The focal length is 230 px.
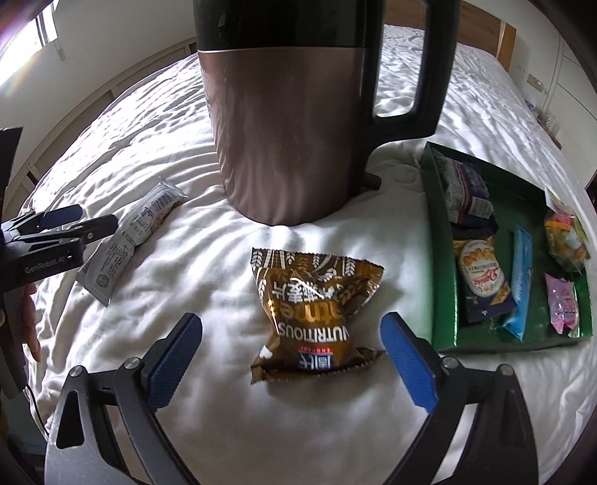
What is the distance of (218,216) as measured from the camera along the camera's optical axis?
0.217 meters

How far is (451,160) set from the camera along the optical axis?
0.185 metres

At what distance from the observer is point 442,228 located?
16.2 cm

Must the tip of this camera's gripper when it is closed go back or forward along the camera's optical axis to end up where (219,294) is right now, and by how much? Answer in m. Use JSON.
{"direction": "forward", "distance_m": 0.038}

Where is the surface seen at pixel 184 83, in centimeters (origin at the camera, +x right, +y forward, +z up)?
(-28.9, 45.5, 45.3)

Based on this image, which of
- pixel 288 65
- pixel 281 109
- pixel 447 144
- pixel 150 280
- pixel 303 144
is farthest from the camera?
pixel 447 144

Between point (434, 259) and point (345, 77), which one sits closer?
point (345, 77)

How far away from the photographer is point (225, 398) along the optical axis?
0.413 ft

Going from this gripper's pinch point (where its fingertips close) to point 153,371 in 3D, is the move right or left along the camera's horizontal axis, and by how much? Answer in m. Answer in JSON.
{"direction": "left", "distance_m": 0.050}

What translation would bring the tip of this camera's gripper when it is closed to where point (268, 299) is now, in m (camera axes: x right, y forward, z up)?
(-0.015, 0.009, 0.006)

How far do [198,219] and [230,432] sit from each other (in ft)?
0.617

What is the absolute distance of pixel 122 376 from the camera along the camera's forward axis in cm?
5.7

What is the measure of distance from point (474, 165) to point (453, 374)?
0.847 ft

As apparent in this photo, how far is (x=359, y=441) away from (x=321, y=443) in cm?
2.5

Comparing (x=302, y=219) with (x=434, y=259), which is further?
(x=302, y=219)

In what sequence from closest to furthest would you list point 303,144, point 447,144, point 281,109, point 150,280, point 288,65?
point 288,65
point 281,109
point 303,144
point 150,280
point 447,144

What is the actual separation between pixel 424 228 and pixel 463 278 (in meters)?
0.061

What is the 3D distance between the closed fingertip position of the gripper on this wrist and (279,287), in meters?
0.021

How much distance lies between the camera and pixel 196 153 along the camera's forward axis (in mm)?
259

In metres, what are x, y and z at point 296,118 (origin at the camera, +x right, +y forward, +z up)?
(0.004, 0.133, 0.086)

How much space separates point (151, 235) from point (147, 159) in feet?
0.459

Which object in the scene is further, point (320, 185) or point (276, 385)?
point (320, 185)

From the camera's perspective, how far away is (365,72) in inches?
4.57

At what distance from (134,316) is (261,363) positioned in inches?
4.97

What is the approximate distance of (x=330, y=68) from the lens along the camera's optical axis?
0.339ft

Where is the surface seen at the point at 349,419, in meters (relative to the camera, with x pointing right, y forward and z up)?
(0.038, 0.115, -0.109)

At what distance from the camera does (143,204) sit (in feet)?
0.649
